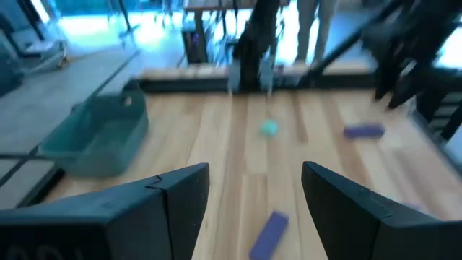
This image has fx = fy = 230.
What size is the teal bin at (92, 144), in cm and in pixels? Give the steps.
True size ≈ 22.1 cm
Opposite edges: (67, 172), (144, 95)
Size in the image = sqrt((144 - 67)^2 + (172 - 95)^2) = 109 px
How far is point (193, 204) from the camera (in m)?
0.082
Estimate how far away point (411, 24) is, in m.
0.303
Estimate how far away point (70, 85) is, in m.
2.802
